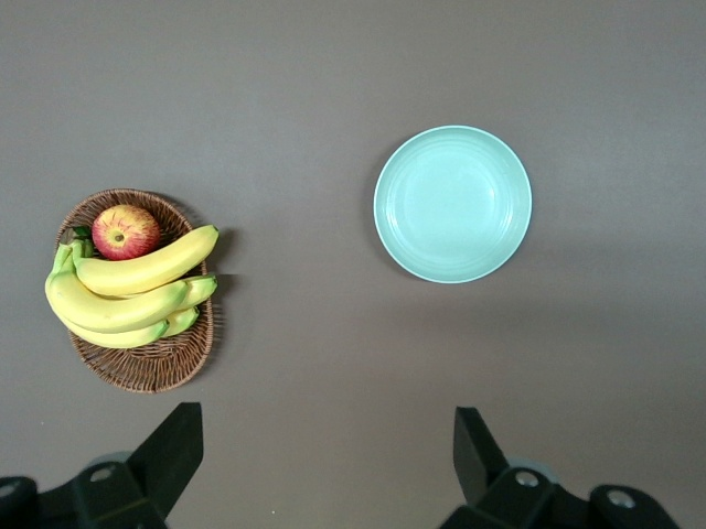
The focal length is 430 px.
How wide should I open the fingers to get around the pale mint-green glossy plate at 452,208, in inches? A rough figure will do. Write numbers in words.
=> eight inches
